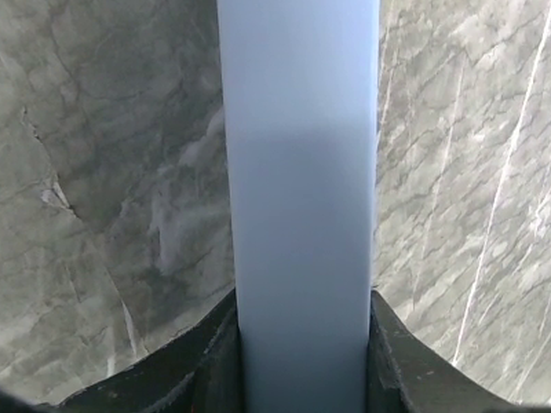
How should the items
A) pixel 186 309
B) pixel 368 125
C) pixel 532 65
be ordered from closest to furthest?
1. pixel 368 125
2. pixel 186 309
3. pixel 532 65

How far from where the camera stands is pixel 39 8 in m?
0.112

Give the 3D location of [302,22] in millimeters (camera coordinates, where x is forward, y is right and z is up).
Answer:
(89, 5, 30)

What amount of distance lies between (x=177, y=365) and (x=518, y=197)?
0.611 feet

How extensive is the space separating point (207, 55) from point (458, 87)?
93 millimetres

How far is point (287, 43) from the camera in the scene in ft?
0.297

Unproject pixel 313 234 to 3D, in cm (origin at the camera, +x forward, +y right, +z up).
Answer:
(10.0, 0.7, -0.5)

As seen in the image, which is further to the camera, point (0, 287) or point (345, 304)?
point (0, 287)

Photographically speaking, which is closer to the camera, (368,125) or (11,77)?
(368,125)

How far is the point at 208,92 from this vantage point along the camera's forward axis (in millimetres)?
136

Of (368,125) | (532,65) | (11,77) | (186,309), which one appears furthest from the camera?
(532,65)

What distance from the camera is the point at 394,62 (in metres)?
0.164

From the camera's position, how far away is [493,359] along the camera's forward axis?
0.270m

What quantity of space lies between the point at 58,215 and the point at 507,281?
8.00 inches

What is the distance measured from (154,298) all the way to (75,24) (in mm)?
70

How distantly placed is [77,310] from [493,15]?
0.159 m

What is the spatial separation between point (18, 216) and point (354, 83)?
0.080 m

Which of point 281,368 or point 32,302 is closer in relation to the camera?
point 281,368

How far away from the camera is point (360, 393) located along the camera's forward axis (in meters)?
0.109

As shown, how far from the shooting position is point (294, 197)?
0.098 metres

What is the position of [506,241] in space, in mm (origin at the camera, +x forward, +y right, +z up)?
(234, 104, -16)

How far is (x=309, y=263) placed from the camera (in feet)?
0.334

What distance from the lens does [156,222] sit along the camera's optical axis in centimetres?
14.1
